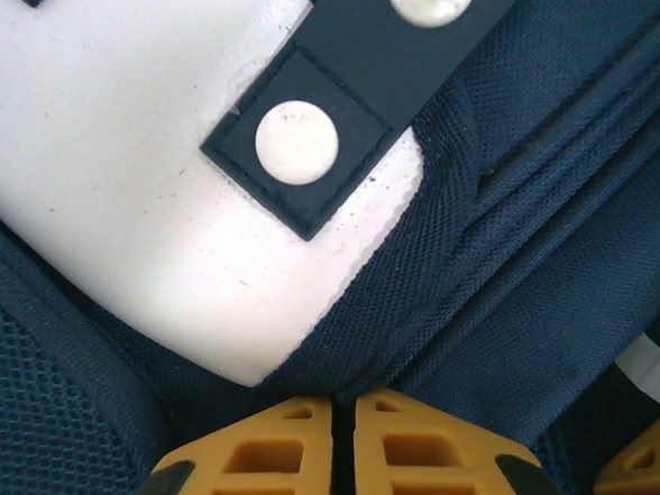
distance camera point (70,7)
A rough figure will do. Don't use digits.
eight centimetres
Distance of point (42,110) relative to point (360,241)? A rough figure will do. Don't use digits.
six centimetres
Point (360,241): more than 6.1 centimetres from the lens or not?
yes
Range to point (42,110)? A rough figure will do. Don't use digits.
eight centimetres
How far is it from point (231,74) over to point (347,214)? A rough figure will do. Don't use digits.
three centimetres
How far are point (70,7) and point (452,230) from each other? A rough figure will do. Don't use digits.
eight centimetres
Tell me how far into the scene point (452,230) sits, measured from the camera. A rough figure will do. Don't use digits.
eight centimetres
